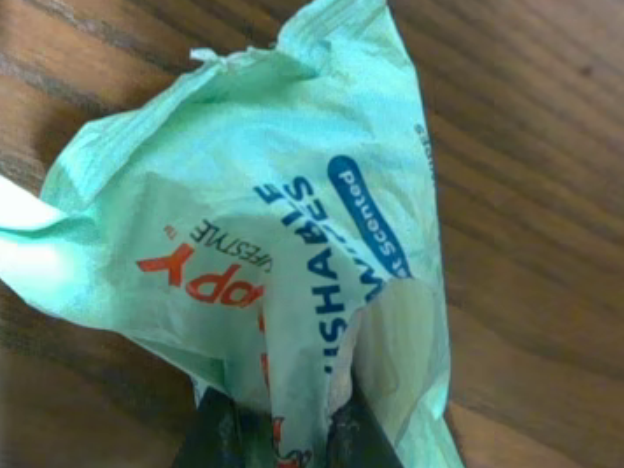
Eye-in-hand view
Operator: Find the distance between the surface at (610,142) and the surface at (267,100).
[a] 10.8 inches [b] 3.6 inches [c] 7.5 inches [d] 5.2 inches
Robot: [b]
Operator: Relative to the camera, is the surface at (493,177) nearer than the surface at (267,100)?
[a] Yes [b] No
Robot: [b]
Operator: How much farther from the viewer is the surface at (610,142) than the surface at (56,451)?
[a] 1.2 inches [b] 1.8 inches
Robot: [b]
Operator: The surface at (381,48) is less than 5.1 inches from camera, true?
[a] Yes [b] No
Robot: [a]
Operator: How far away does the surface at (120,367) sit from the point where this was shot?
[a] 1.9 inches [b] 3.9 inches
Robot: [b]
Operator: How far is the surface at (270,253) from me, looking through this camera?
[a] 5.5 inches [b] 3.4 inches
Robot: [b]
